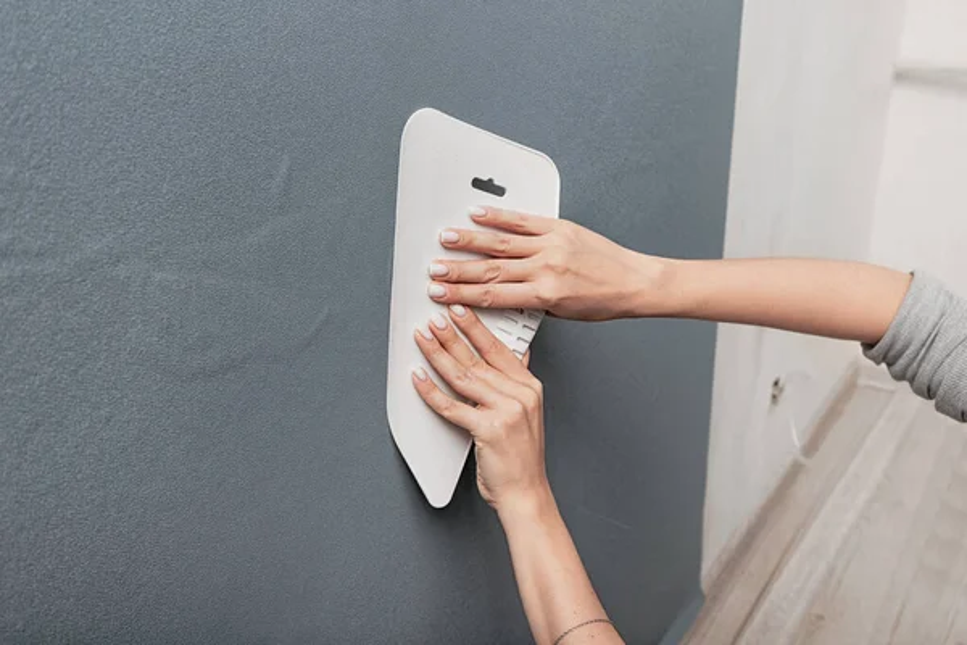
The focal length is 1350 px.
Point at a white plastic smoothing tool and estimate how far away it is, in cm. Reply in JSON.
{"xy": [423, 215], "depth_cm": 95.7}
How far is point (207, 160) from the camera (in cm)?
81.8
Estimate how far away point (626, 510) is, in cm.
134.7
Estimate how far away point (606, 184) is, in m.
1.18
